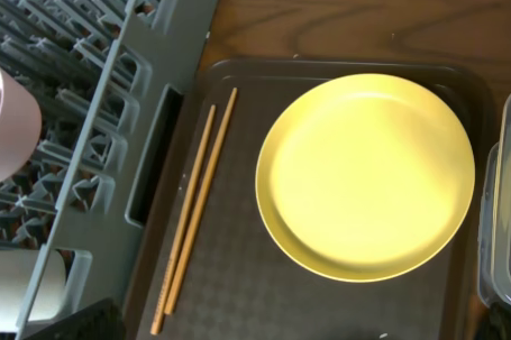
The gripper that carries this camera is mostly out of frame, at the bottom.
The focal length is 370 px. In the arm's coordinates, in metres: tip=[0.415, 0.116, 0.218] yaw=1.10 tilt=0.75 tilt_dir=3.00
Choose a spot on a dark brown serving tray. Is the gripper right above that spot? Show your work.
Dark brown serving tray: at (263, 319)
Spot straight below the gripper: (378, 312)
Gap right in the image: about -0.101 m
Gap up in the image: about -0.007 m
Image right, in the arm's axes = (cos(yaw), sin(yaw)) = (cos(1.10), sin(1.10)) = (0.454, 0.891)
Image up, in the arm's axes = (-sin(yaw), cos(yaw)) = (-0.891, 0.454)
Move = gap right * image right + gap up * image up = -0.101 * (0.454, 0.891) + (-0.007) * (-0.891, 0.454) = (-0.040, -0.093) m
Target = tip + move = (0.415, 0.116) + (-0.040, -0.093) = (0.375, 0.023) m
Length of the move = sqrt((-0.040)^2 + (-0.093)^2) = 0.101 m
Lined up (within 0.02 m)? 0.101 >= 0.02, so no
